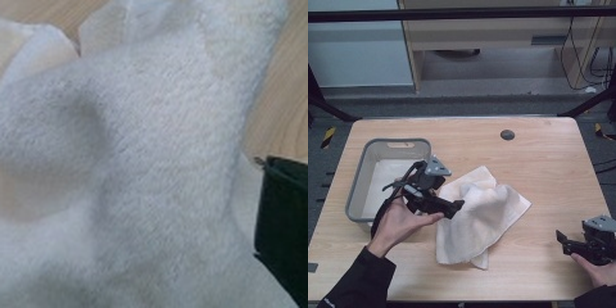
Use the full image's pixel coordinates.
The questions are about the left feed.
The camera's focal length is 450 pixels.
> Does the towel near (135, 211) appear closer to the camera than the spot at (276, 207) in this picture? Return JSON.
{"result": false}
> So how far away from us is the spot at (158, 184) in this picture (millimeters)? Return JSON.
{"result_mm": 179}
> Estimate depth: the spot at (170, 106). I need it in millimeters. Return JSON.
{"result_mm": 178}
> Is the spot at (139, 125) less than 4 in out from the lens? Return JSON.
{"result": false}
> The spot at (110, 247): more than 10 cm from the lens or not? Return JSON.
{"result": true}
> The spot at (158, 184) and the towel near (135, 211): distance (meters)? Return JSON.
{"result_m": 0.014}
